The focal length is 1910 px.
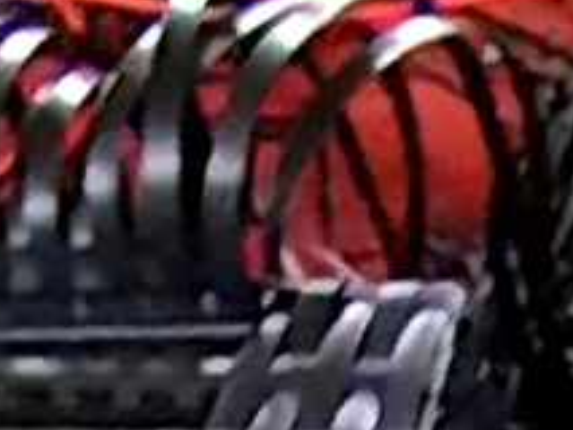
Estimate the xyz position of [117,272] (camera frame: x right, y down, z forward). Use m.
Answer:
(-0.042, 0.014, 0.479)

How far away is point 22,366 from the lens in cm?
47.0

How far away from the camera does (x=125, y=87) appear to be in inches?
18.78

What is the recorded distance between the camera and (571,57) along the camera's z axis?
1.279 m

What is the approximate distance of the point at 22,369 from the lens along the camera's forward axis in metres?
0.469

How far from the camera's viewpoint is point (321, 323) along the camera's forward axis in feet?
1.502

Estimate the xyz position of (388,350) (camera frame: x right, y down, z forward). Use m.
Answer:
(0.024, 0.032, 0.448)

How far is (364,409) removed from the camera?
42.9 cm

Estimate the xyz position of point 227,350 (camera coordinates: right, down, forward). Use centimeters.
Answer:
(-1.5, 3.3, 47.0)

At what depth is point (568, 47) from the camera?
132.3 cm

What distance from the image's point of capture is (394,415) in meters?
0.427

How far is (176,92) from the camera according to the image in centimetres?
46.9
